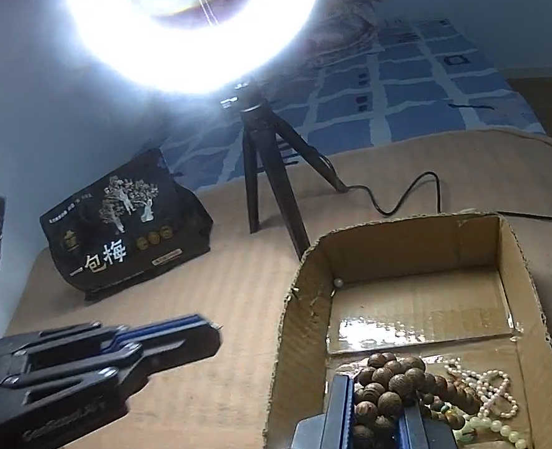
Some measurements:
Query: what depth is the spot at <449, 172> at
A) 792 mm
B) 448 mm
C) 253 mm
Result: B
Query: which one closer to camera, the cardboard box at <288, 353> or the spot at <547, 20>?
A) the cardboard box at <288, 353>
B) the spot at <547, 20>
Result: A
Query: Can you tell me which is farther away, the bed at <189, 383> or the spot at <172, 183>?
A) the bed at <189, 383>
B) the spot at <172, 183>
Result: B
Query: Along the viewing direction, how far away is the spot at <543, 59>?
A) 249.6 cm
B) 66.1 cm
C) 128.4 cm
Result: C
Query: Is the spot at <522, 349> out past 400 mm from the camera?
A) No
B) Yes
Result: A
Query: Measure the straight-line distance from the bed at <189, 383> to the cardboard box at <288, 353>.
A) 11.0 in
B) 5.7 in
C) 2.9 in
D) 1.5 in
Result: B
